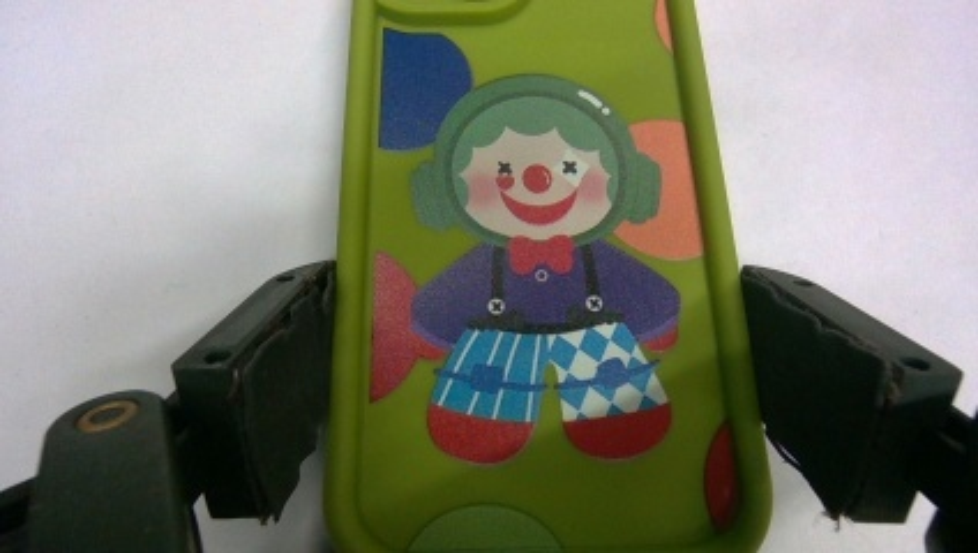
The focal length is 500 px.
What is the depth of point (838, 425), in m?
0.064
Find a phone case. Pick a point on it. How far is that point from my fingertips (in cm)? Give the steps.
Where the fingertips would meet: pixel (531, 310), depth ≈ 11.4 cm
Phone case: pixel (545, 420), depth ≈ 8.1 cm
Ahead = object depth − fingertip depth = 8.1 − 11.4 = -3.3 cm
Right of the fingertips ≈ 0.0 cm
Down from the fingertips ≈ 1.6 cm
Straight-line distance = √(ahead² + right² + down²) = √((-3.3)² + 0.0² + 1.6²) = 3.7 cm
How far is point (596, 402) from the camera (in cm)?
8.2
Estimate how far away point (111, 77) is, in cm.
11.6
